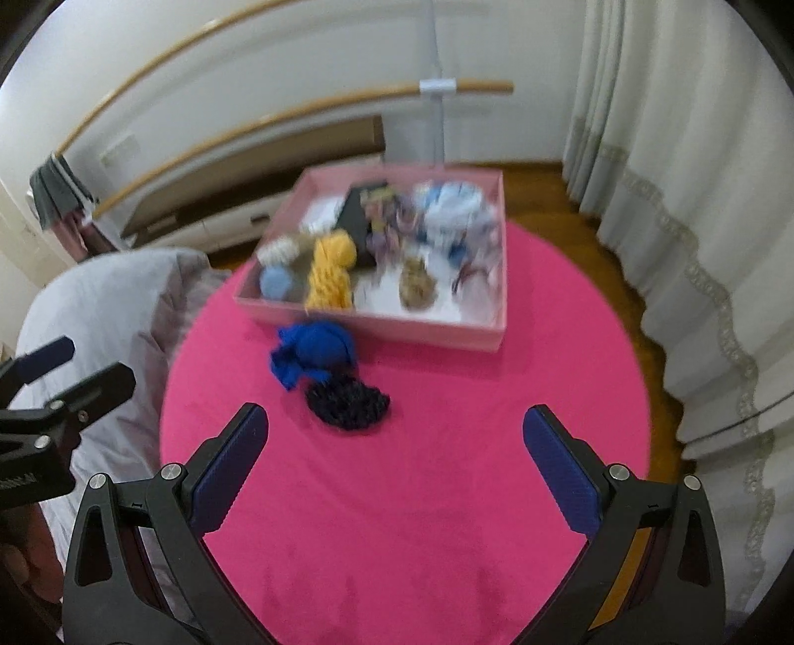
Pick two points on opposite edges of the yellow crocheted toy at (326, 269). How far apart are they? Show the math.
Physical span ≈ 4.1 cm
Opposite edges: (310, 268), (349, 272)
Span in pixels = √((349 − 310)² + (272 − 268)²) = 39 px
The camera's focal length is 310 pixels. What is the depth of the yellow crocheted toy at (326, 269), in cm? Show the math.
Depth = focal length × physical span ÷ span in pixels = 310 × 4.1 ÷ 39 = 32.6 cm
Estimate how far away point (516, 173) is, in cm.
147.2
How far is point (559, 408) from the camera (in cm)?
25.0
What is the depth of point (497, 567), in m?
0.187
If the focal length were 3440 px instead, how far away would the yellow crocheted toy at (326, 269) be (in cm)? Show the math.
Depth = focal length × physical span ÷ span in pixels = 3440 × 4.1 ÷ 39 = 361.6 cm
